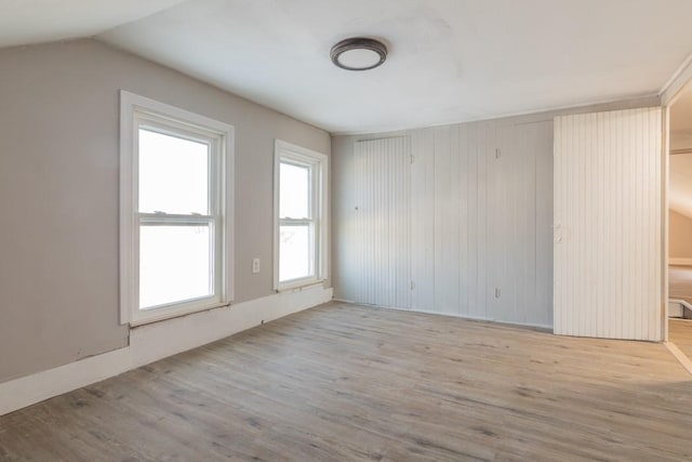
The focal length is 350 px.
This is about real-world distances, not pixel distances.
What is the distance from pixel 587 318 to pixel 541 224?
1.02m

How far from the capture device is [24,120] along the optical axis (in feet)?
6.60

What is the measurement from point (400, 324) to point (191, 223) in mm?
2351

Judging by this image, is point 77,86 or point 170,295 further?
point 170,295

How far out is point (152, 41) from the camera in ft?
7.68

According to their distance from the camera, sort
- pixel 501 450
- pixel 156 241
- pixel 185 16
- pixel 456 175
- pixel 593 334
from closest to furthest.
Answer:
pixel 501 450 < pixel 185 16 < pixel 156 241 < pixel 593 334 < pixel 456 175

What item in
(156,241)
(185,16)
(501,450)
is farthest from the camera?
(156,241)

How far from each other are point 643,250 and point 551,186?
981 millimetres

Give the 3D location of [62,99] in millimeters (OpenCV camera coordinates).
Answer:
(-1791, -832, 2178)

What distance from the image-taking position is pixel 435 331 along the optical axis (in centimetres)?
350

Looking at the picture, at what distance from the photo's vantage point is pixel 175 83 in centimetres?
284

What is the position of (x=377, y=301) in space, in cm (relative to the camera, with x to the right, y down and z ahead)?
(43, 94, 462)

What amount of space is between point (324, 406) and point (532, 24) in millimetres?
2604

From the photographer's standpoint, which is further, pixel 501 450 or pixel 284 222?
pixel 284 222

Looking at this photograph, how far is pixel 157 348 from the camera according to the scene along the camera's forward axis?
270 cm

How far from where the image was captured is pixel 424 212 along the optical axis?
4.31 m

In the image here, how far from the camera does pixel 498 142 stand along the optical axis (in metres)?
3.89

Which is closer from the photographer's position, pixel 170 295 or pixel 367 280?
pixel 170 295

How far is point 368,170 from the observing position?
4664mm

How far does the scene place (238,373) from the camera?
2.47 m

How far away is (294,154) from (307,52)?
1.83m

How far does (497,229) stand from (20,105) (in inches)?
164

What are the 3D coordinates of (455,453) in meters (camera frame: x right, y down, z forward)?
(0.51, 1.04, 1.61)
